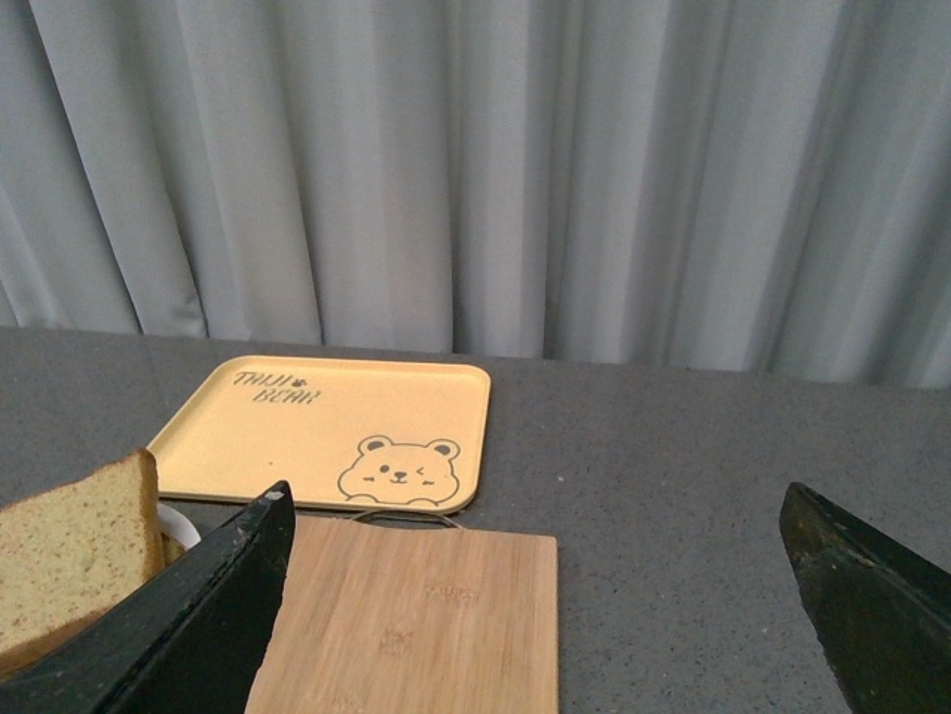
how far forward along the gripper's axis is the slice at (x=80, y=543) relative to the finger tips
0.183 metres
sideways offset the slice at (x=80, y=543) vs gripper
left by 0.254 metres
